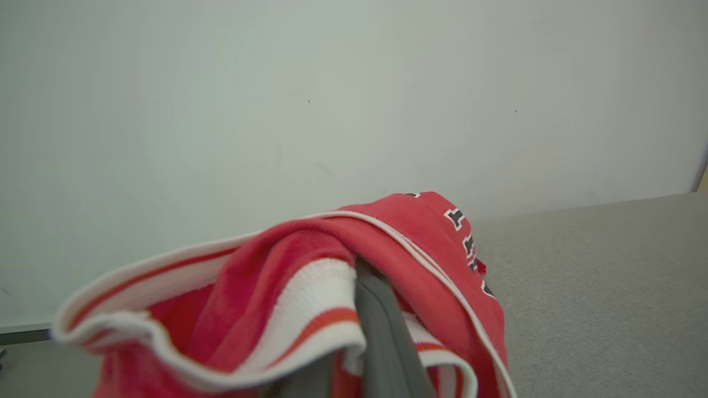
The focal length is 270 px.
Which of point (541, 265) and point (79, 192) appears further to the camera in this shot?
point (79, 192)

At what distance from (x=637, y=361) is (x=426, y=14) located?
68.3 cm

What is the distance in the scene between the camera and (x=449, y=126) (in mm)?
685

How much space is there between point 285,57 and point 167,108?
27.7 centimetres

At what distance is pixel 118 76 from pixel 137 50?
68 millimetres

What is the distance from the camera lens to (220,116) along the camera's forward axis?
23.75 inches

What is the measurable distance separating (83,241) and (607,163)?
4.856 feet

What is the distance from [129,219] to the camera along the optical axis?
2.158 feet

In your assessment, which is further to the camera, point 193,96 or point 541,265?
point 193,96

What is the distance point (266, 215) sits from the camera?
27.90 inches

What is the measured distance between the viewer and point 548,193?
31.82 inches

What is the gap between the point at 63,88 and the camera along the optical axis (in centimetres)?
53.3

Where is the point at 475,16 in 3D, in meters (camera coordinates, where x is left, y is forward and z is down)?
(-0.277, 0.593, -0.461)

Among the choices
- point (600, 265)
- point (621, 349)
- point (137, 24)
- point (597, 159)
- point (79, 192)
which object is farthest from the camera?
point (597, 159)

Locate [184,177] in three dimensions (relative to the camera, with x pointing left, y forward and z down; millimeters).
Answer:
(401, 641, -103)

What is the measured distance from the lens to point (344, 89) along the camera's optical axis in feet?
2.02

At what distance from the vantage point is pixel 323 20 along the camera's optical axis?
0.56 m

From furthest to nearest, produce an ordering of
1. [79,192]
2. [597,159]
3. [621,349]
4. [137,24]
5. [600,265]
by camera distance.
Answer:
[597,159] > [79,192] > [137,24] > [600,265] > [621,349]

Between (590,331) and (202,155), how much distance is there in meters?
0.74

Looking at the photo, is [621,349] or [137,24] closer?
[621,349]

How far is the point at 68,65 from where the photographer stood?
51.9 cm

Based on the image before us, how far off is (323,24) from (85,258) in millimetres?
821

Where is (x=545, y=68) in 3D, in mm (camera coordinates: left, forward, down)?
(-482, 657, -382)
